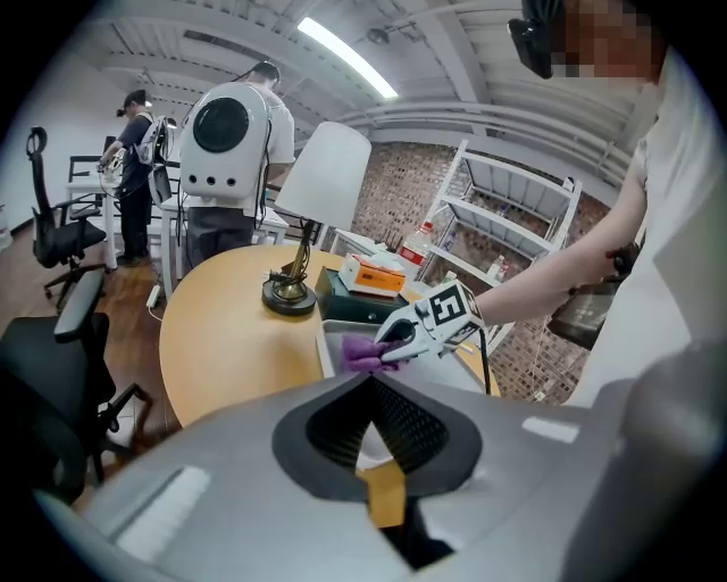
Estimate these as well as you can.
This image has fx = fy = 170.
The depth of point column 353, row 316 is 415mm.
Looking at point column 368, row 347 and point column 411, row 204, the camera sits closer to point column 368, row 347.
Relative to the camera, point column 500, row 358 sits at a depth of 1404mm.
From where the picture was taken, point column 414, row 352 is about 274mm away.
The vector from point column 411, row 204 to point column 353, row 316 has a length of 2140mm.
